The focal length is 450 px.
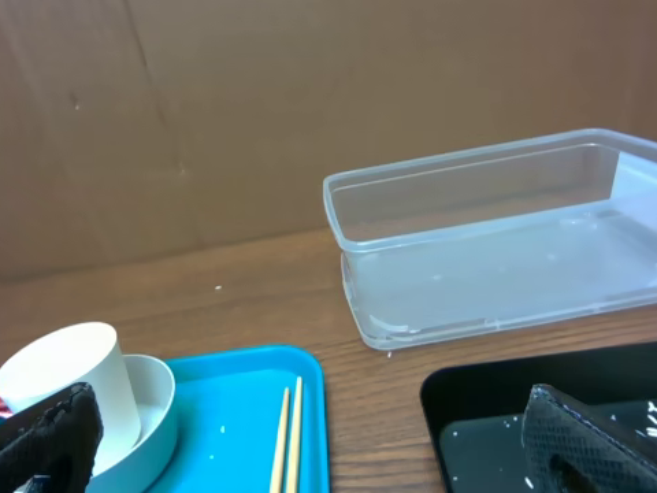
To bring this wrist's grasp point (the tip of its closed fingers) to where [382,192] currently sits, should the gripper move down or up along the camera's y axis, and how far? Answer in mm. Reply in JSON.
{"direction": "up", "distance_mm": 94}

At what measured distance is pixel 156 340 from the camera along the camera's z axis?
17.68 inches

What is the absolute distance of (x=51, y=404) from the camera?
0.078m

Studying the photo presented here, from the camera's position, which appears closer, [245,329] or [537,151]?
[245,329]

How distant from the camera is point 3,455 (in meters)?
0.065

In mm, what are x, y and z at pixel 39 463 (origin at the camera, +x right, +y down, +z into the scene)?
(-49, 37, 73)

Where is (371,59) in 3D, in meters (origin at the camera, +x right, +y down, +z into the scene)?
(0.052, -0.229, 0.545)

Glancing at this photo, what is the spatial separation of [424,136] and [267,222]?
245 mm

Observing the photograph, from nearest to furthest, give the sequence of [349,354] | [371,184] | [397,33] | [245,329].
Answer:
[349,354] < [245,329] < [371,184] < [397,33]

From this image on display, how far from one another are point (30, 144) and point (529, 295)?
607mm

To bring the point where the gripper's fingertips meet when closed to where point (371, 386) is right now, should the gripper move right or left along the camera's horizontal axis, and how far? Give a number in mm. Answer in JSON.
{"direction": "right", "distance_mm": 38}

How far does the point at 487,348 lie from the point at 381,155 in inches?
12.47

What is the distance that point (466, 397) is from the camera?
0.295 m

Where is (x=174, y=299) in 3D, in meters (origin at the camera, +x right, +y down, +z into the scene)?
(-0.183, 0.063, 0.520)

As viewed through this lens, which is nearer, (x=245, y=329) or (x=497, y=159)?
(x=245, y=329)

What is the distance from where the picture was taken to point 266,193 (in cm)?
61.2

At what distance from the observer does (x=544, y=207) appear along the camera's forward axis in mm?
528

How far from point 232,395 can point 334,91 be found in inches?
15.12

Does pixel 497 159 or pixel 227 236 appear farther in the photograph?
pixel 227 236

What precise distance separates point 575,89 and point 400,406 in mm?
487

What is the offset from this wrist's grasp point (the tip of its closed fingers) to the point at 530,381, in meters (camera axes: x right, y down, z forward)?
(0.135, 0.053, 0.199)

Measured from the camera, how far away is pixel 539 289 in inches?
14.88

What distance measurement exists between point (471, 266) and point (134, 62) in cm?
45.2

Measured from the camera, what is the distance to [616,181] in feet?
1.554

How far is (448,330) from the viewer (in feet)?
1.255

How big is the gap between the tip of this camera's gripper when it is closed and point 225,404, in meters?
0.280

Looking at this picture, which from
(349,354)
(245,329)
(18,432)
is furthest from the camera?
(245,329)
